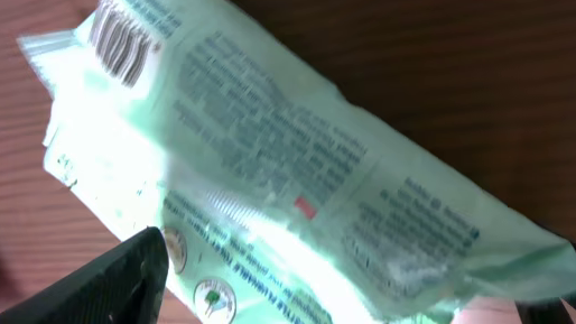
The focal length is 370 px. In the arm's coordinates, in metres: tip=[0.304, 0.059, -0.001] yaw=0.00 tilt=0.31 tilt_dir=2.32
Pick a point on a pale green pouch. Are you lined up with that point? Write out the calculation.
Pale green pouch: pixel (212, 145)
Spot straight below the gripper: (324, 254)
Gap right in the image ≈ -0.025 m
Gap up in the image ≈ 0.030 m
Image right, in the arm's axes = (cos(yaw), sin(yaw)) = (cos(0.00), sin(0.00)) = (1.000, 0.000)
Image up, in the arm's axes = (-sin(yaw), cos(yaw)) = (0.000, 1.000)
Move = gap right × image right + gap up × image up = -0.025 × (1.000, 0.000) + 0.030 × (0.000, 1.000) = (-0.025, 0.030) m
Target = tip + move = (0.304, 0.059) + (-0.025, 0.030) = (0.279, 0.089) m
Length of the move = √((-0.025)² + 0.030²) = 0.039 m
Lined up (within 0.02 m)? 0.039 ≥ 0.02, so no
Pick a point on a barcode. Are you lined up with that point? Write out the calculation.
Barcode: pixel (120, 39)
Spot straight below the gripper: (324, 254)
Gap right in the image ≈ -0.052 m
Gap up in the image ≈ 0.054 m
Image right, in the arm's axes = (cos(yaw), sin(yaw)) = (cos(0.00), sin(0.00)) = (1.000, 0.000)
Image up, in the arm's axes = (-sin(yaw), cos(yaw)) = (0.000, 1.000)
Move = gap right × image right + gap up × image up = -0.052 × (1.000, 0.000) + 0.054 × (0.000, 1.000) = (-0.052, 0.054) m
Target = tip + move = (0.304, 0.059) + (-0.052, 0.054) = (0.252, 0.113) m
Length of the move = √((-0.052)² + 0.054²) = 0.075 m
Lined up (within 0.02 m)? 0.075 ≥ 0.02, so no
